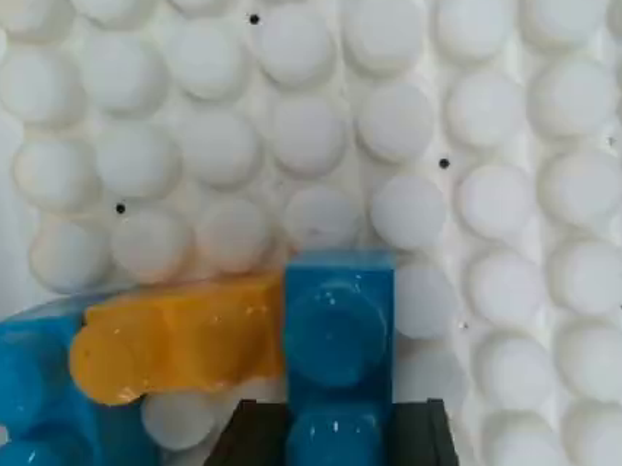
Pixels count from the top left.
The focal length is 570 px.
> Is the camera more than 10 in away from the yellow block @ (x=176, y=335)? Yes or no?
No.
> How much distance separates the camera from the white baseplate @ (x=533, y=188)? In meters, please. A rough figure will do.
0.20 m.
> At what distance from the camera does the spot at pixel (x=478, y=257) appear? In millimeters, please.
200 mm.
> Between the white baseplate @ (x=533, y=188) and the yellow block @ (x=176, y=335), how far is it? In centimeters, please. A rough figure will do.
13 cm.
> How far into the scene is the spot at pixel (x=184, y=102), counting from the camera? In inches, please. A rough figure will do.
8 in.
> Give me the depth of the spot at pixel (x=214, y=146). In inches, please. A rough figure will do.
8 in.
